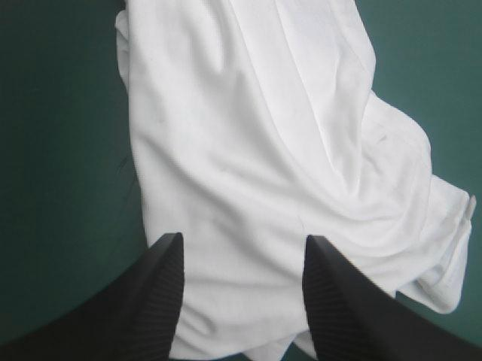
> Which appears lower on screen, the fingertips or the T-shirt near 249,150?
the fingertips
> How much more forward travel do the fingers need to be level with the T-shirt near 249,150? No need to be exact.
~6 in
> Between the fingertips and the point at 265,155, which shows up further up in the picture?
the point at 265,155
